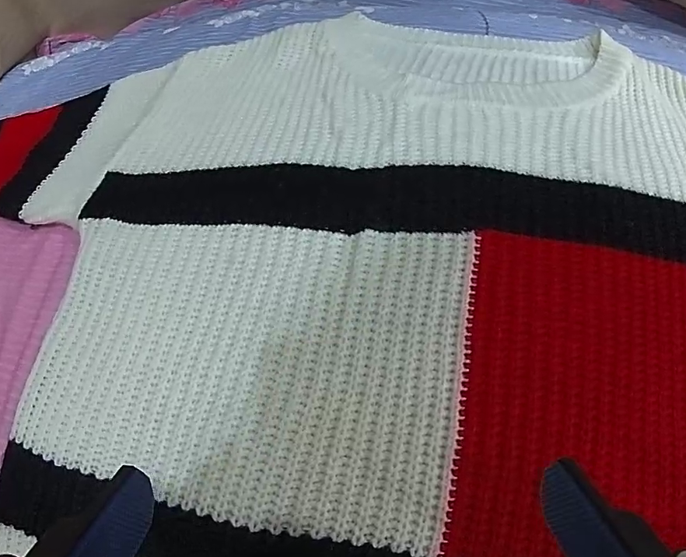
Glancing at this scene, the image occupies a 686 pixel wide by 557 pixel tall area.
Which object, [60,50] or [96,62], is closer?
[96,62]

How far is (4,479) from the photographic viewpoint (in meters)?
0.19

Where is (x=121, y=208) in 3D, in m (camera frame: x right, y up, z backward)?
(-0.138, 0.047, -0.277)

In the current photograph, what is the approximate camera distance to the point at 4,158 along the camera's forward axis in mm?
359

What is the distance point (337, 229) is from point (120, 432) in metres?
0.15

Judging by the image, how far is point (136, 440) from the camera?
0.657ft

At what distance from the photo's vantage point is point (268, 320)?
224 millimetres

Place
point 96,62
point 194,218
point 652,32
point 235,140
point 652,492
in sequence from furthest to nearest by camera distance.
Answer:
point 96,62 → point 652,32 → point 235,140 → point 194,218 → point 652,492

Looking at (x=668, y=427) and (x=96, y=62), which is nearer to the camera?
(x=668, y=427)

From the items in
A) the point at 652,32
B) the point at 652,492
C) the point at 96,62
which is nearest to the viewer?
the point at 652,492

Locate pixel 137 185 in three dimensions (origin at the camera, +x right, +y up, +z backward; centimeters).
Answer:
(-13.2, 6.2, -28.7)

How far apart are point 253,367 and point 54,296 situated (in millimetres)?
154

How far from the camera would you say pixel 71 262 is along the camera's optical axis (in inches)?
10.92

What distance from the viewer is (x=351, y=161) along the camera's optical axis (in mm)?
274

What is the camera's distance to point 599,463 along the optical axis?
17.0 cm

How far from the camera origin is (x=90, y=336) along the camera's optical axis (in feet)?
0.75

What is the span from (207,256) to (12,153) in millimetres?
281

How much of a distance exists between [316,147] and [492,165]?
0.345 feet

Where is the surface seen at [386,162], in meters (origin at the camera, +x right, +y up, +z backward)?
(0.025, 0.067, -0.271)

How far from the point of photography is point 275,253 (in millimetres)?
246

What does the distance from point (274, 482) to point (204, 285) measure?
0.356 ft

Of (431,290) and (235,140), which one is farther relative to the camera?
(235,140)

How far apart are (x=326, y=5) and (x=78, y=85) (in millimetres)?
261
